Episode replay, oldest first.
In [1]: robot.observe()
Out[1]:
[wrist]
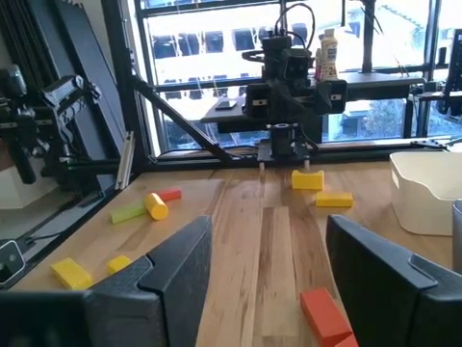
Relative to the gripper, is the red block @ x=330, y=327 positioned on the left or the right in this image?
right
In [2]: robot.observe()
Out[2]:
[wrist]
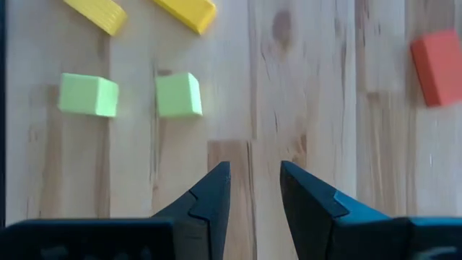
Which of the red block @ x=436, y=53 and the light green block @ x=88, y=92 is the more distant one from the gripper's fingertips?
the red block
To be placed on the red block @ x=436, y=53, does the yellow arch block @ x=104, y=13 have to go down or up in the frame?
down
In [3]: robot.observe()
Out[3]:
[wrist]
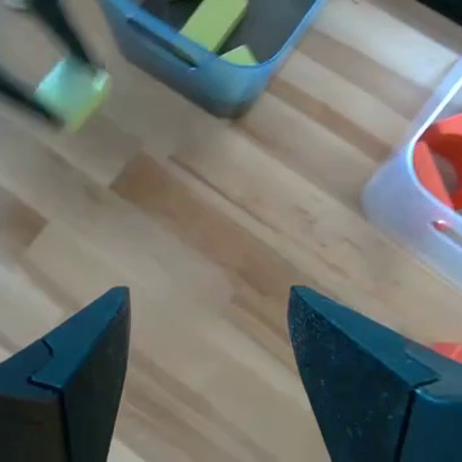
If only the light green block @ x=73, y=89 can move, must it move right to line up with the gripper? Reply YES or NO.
YES
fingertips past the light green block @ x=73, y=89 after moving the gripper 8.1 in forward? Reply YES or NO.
YES
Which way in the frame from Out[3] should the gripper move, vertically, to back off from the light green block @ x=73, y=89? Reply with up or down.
down
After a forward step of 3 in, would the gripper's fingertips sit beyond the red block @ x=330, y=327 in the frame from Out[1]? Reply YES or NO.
NO
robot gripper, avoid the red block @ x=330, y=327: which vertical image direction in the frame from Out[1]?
up
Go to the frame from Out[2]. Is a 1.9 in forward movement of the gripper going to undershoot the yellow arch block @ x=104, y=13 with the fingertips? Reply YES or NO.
YES
